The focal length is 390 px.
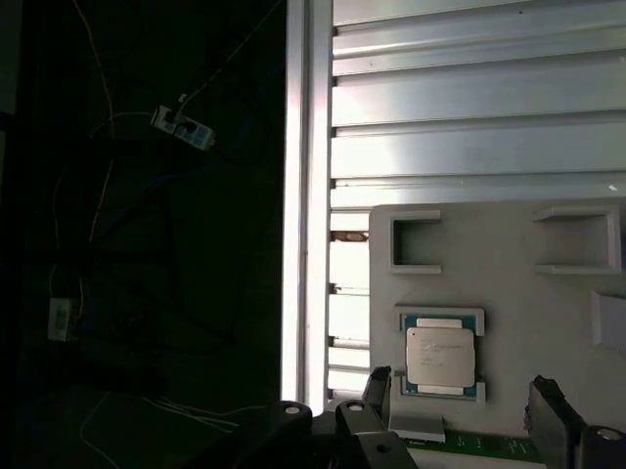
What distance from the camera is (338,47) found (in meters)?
0.299

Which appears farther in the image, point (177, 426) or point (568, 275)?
point (177, 426)

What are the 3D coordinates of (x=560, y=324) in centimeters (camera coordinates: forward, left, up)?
(24.8, -16.1, -5.4)

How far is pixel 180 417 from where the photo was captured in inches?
47.55

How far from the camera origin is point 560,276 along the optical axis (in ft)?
0.815

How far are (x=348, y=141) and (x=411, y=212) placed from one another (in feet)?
0.288

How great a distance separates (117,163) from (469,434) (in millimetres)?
1361

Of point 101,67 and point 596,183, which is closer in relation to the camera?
point 596,183

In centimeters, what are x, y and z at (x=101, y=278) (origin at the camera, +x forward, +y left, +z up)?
(130.3, 71.1, -12.5)

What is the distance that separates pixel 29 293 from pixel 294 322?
1487 mm

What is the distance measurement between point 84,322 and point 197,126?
771 millimetres

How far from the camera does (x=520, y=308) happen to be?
0.833 feet

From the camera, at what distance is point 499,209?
259mm

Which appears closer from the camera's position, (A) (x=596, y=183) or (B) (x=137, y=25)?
(A) (x=596, y=183)

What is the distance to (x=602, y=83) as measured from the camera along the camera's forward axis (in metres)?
0.251

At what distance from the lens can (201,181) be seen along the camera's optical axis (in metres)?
1.221

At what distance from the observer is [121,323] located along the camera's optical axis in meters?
1.274
